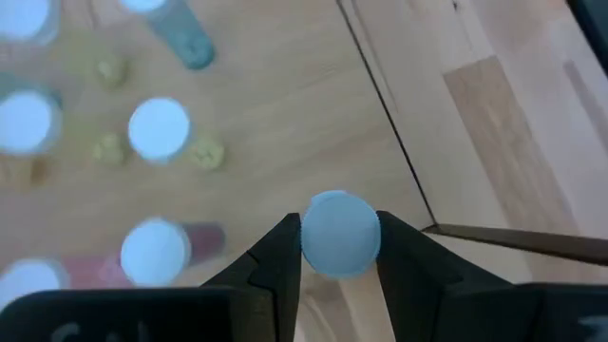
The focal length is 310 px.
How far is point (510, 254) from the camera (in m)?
0.220
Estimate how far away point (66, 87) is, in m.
0.198
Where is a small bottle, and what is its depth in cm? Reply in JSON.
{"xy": [172, 20], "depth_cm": 14.9}
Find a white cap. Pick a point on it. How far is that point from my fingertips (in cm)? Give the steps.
Where the fingertips would meet: at (335, 227), depth ≈ 11.0 cm
White cap: at (157, 248), depth ≈ 12.4 cm
Forward = object depth - fingertip depth = 12.4 - 11.0 = 1.4 cm
Right of the fingertips ≈ -7.1 cm
Down from the fingertips ≈ 1.1 cm
Total distance = √(forward² + right² + down²) = √(1.4² + (-7.1)² + 1.1²) = 7.3 cm
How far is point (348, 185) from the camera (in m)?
0.185
